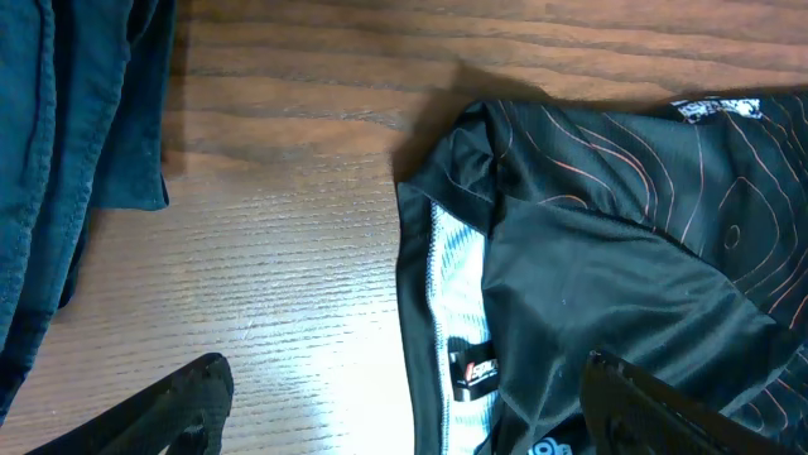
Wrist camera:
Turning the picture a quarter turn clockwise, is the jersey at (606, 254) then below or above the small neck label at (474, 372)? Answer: below
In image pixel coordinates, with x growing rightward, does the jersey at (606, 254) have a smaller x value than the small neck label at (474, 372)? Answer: no
